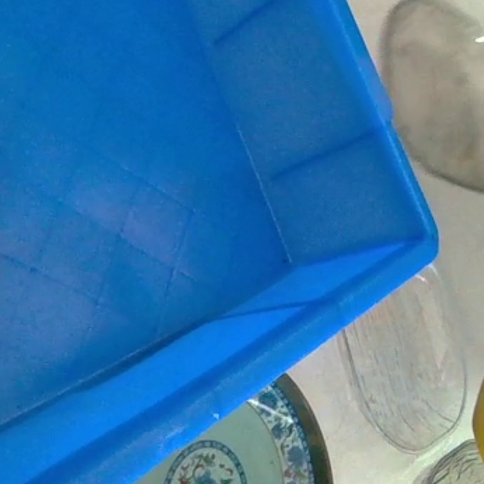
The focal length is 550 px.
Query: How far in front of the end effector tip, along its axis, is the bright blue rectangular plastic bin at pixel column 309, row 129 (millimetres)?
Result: About 238 mm
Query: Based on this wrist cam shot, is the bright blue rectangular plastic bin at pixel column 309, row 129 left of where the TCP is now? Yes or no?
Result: No
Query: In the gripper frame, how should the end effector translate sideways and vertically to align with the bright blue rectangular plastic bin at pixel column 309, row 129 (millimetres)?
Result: Right 62 mm, down 32 mm
